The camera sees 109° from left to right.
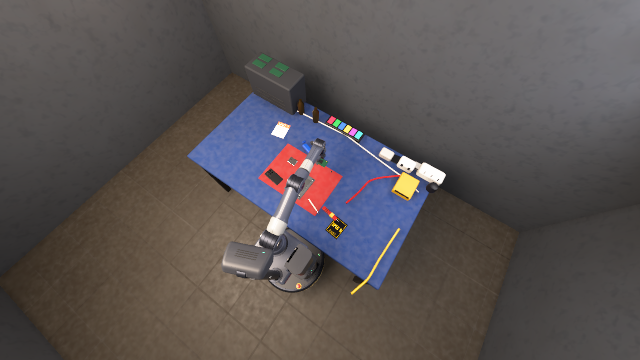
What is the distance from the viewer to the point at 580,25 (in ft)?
3.62

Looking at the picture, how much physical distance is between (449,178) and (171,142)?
131.86 inches

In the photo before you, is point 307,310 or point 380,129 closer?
point 307,310

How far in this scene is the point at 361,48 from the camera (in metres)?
1.88

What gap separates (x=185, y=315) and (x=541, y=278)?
125.19 inches

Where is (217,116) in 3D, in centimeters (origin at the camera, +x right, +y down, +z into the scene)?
(-137.8, -85.4, 310.9)

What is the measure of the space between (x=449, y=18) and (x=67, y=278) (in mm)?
3938

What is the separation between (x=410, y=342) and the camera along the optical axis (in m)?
2.12

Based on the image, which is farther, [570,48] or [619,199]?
[619,199]

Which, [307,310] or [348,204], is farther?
[307,310]

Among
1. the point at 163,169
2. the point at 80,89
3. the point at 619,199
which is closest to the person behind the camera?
the point at 619,199

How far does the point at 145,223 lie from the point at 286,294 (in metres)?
1.73

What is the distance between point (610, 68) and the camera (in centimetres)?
115.8

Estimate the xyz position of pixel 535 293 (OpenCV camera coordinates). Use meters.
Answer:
(1.787, 0.941, 1.918)

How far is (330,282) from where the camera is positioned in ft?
7.59

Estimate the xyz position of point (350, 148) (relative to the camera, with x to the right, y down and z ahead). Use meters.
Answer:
(0.264, -0.272, 2.001)

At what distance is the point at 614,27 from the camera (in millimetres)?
1050

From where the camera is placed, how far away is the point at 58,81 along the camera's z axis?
1.93 m

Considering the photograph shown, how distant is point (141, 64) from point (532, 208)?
13.419 feet

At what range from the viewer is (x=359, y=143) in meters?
2.02

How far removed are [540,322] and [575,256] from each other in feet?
1.89

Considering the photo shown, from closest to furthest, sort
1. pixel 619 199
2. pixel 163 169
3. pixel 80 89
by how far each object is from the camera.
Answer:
pixel 619 199 → pixel 80 89 → pixel 163 169

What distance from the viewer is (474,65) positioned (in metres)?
1.50
